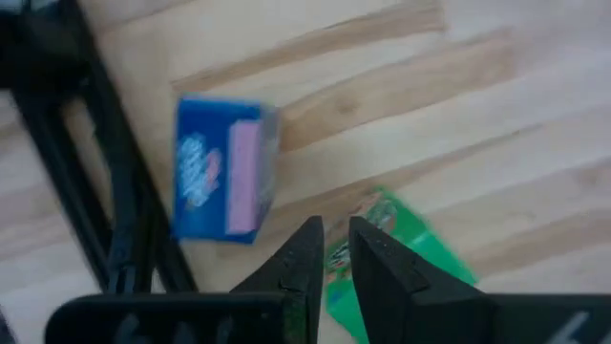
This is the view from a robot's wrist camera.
In the photo, the blue cereal box near column 225, row 128 is found to the left of the gripper.
Relative to my fingers, the green cereal box near column 380, row 208 is on my right.
The green cereal box near column 380, row 208 lies at roughly 0.25 m from the camera.
For the fingers to point right at the blue cereal box near column 225, row 128, the wrist-cam view says move up.
